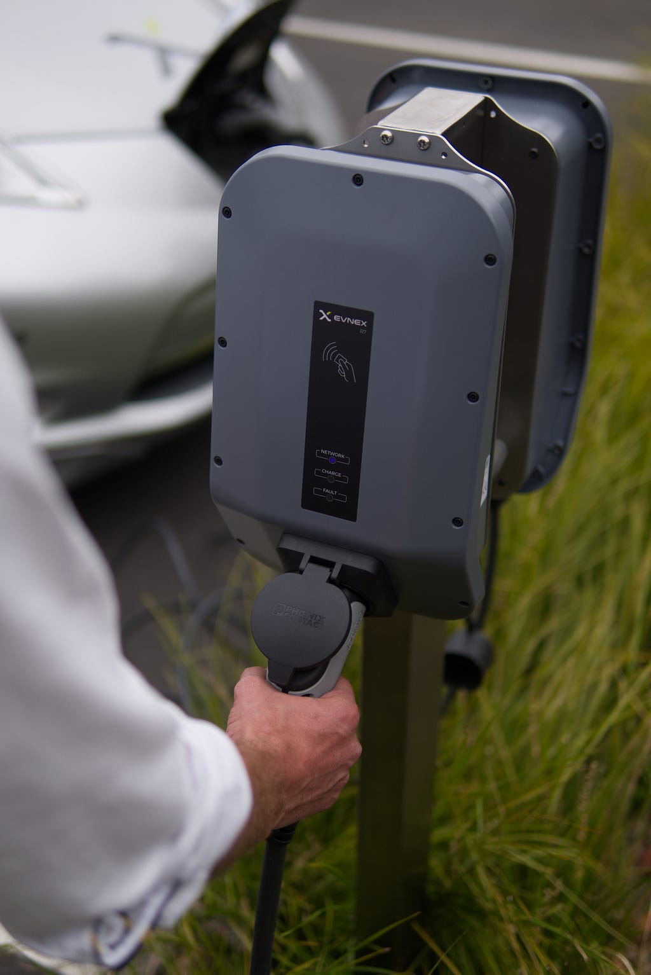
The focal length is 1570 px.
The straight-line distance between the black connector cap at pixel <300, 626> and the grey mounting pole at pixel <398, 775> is 0.31 m.
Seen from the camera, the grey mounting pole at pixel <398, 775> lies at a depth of 1.51 m.
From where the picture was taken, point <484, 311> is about 1.16 m away.
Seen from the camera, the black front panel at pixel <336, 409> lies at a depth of 1.23 m.
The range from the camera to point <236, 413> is 1.28 m.
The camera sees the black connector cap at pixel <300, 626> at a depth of 1.26 m.
